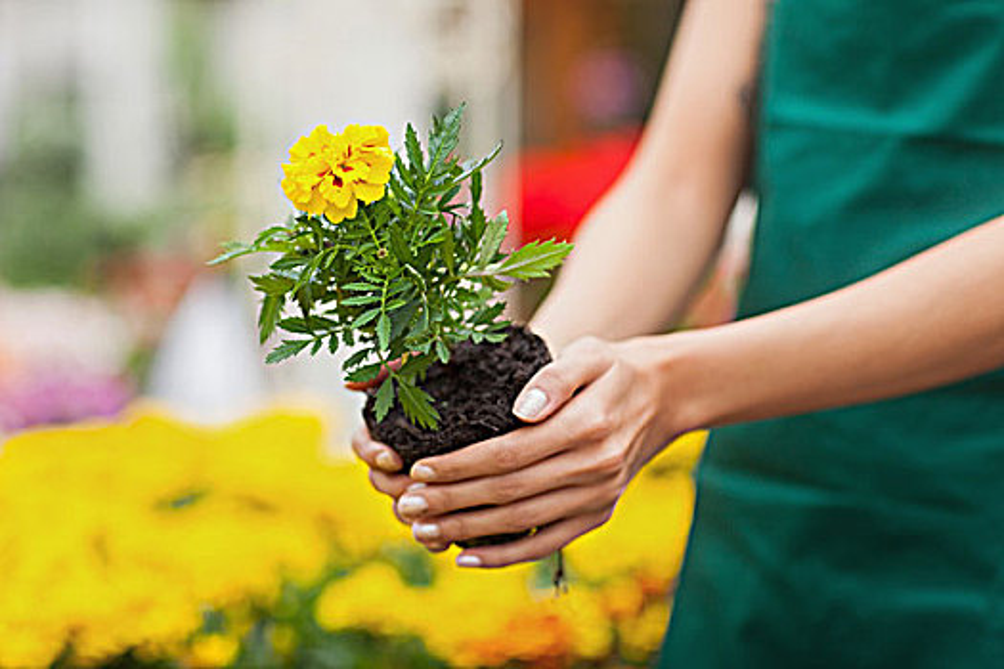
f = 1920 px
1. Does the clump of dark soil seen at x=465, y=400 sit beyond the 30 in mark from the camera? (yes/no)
yes
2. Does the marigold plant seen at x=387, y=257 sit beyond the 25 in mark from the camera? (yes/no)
yes
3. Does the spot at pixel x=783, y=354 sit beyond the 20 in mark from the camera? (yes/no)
yes
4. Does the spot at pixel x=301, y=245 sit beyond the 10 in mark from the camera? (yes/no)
yes
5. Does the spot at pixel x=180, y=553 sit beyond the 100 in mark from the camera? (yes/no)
no
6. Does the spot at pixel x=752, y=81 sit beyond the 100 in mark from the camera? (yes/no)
no
